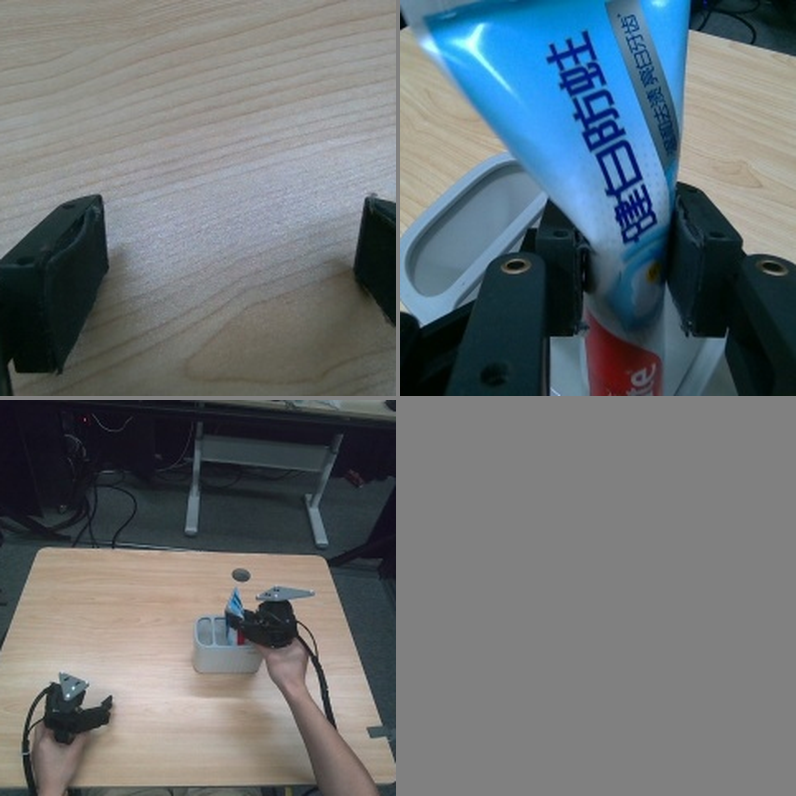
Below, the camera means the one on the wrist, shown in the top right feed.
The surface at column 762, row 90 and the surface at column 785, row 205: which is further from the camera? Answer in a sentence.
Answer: Between the surface at column 762, row 90 and the surface at column 785, row 205, the greater distance from the camera belongs to the surface at column 762, row 90.
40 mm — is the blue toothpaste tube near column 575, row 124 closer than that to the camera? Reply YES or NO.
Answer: NO.
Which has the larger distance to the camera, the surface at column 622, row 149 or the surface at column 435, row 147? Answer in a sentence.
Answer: Between the surface at column 435, row 147 and the surface at column 622, row 149, the one that lies farther from the camera is the surface at column 435, row 147.
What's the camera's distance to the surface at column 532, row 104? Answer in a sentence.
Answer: Measured from the camera, the surface at column 532, row 104 is 68 mm away.
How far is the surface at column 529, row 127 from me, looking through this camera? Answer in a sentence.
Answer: In this image, the depth of the surface at column 529, row 127 is roughly 69 mm.
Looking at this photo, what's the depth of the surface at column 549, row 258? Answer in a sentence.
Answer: From the viewpoint of this photo, the surface at column 549, row 258 is 77 mm away.
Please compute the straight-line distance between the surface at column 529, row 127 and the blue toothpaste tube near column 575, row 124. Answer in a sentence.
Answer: The blue toothpaste tube near column 575, row 124 lies at a distance from the surface at column 529, row 127 of about 9 mm.
